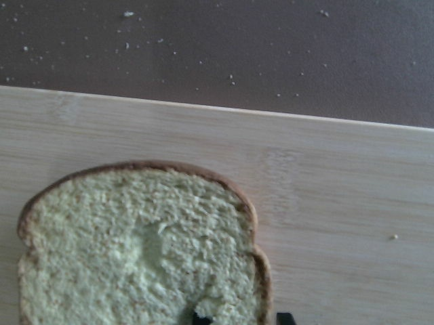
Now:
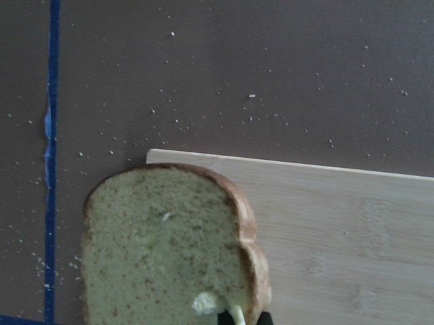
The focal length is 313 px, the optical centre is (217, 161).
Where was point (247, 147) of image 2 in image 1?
[122, 85]
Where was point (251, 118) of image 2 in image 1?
[127, 45]
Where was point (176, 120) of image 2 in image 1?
[25, 48]
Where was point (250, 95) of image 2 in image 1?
[126, 13]
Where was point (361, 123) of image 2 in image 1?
[268, 53]
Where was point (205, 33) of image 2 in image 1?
out of view
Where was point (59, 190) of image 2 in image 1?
out of view
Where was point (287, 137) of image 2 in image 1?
[175, 71]
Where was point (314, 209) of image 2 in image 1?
[204, 164]
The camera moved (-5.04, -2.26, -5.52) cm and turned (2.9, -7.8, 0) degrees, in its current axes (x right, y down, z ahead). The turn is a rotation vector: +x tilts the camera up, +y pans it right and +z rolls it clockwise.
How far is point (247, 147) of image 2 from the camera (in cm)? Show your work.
Match in image 1: (122, 85)
Lens distortion: small
With the camera's turn undone = (122, 85) rotated by (-2.9, 7.8, 0) degrees = (168, 104)
Disparity in x = 168 - 247 = -79 px
Pixels from centre = 168 - 217 = -49 px
Depth = (focal length * move right - pixels from centre * move ahead) / disparity = (313 * (-5.04) - (-49) * (-5.52)) / (-79) = (-1577.52 - 270.48) / (-79) = -1848 / (-79) = 23.4 cm
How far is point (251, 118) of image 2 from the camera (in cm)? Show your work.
Match in image 1: (127, 45)
Lens distortion: small
With the camera's turn undone = (127, 45) rotated by (-2.9, 7.8, 0) degrees = (173, 66)
Disparity in x = 173 - 251 = -78 px
Pixels from centre = 173 - 217 = -44 px
Depth = (focal length * move right - pixels from centre * move ahead) / disparity = (313 * (-5.04) - (-44) * (-5.52)) / (-78) = (-1577.52 - 242.88) / (-78) = -1820.4 / (-78) = 23.3 cm
